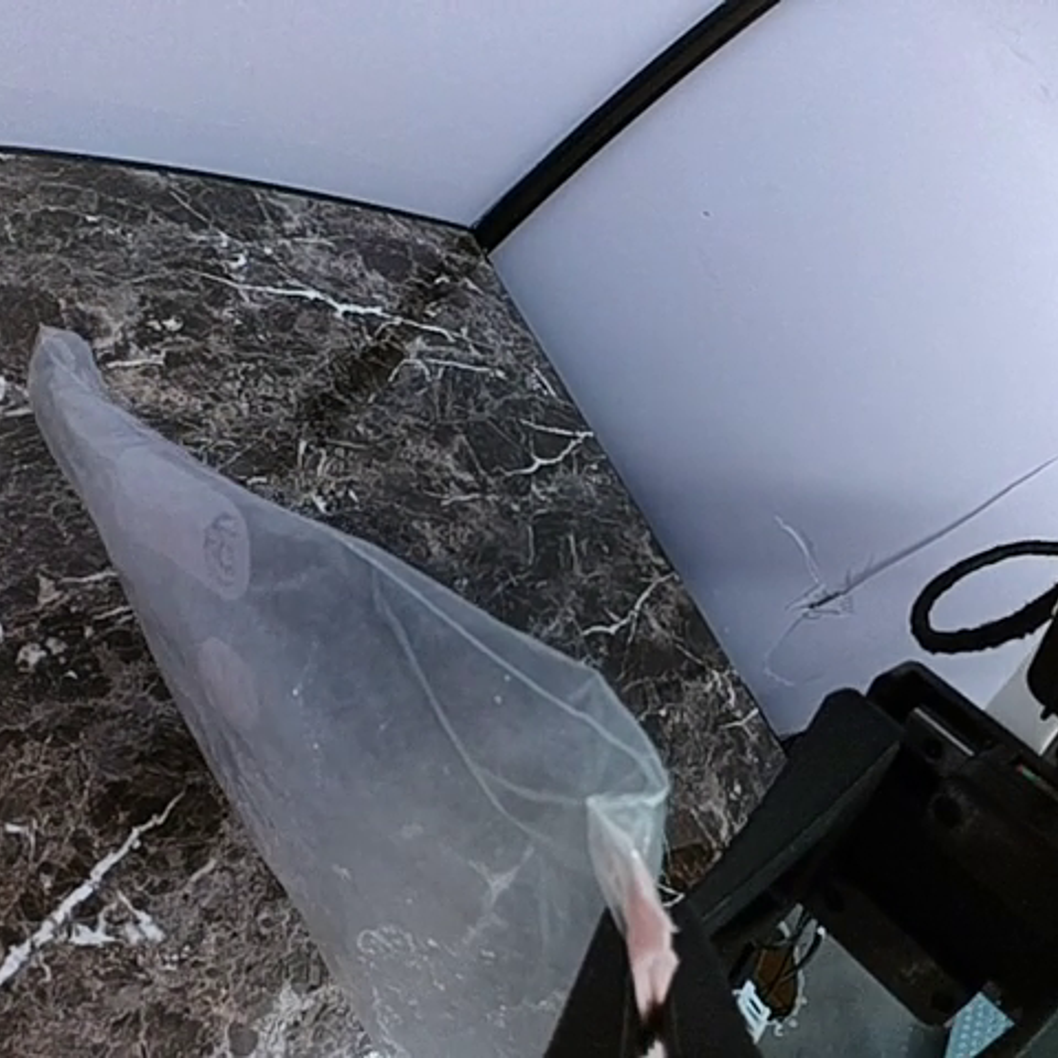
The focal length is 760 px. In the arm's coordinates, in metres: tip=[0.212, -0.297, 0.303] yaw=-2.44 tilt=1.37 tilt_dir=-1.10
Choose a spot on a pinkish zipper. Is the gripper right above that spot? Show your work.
Pinkish zipper: pixel (649, 937)
Where the gripper would land: (133, 1016)
Gap right in the picture ≈ -0.012 m (as if seen from straight overhead; perspective puts the point's pixel right of the landing spot)
Gap up in the picture ≈ -0.007 m (as if seen from straight overhead; perspective puts the point's pixel above the landing spot)
Picture right, in the arm's axes = (cos(yaw), sin(yaw)) = (cos(-2.44), sin(-2.44)) = (-0.764, -0.645)
Picture up, in the arm's axes = (-sin(yaw), cos(yaw)) = (0.645, -0.764)
Move = gap right × picture right + gap up × picture up = -0.012 × (-0.764, -0.645) + (-0.007) × (0.645, -0.764) = (0.005, 0.013) m
Goal = tip + move = (0.212, -0.297) + (0.005, 0.013) = (0.217, -0.284) m
Distance to move = √(0.005² + 0.013²) = 0.014 m
Lined up (within 0.02 m)? 0.014 < 0.02, so yes
